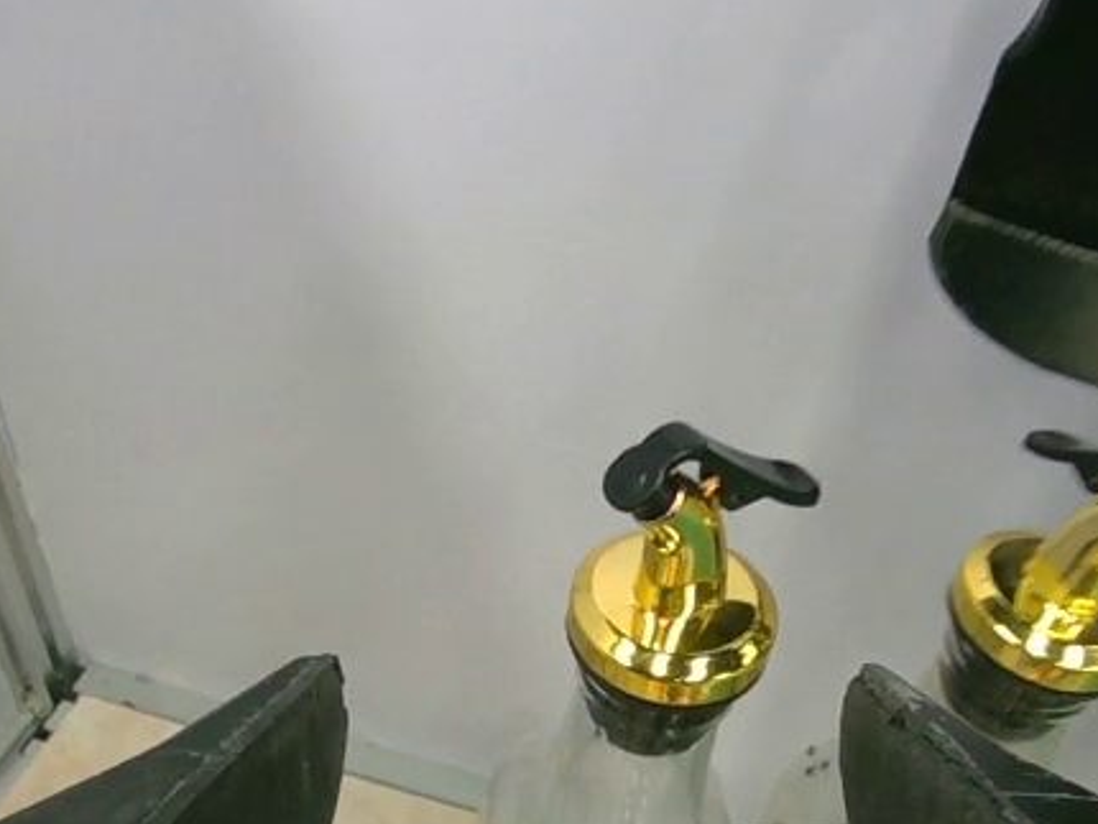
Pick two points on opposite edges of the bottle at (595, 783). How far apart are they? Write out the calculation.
True size ≈ 4.7 cm
Edges: (504, 766), (722, 807)
Size in pixels = √((722 − 504)² + (807 − 766)²) = 222 px
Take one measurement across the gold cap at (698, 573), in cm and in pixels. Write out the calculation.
True size ≈ 3.0 cm
Edges: (606, 546), (774, 597)
Size in pixels = √((774 − 606)² + (597 − 546)²) = 176 px
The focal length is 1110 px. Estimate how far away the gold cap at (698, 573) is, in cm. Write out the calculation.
Distance from the camera = focal length × true size ÷ size in pixels = 1110 × 3.0 ÷ 176 = 18.9 cm
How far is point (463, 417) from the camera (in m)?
0.479
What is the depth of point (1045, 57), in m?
0.203
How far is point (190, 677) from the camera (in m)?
0.656
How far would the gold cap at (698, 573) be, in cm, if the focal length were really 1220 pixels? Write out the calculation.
Distance from the camera = focal length × true size ÷ size in pixels = 1220 × 3.0 ÷ 176 = 20.8 cm
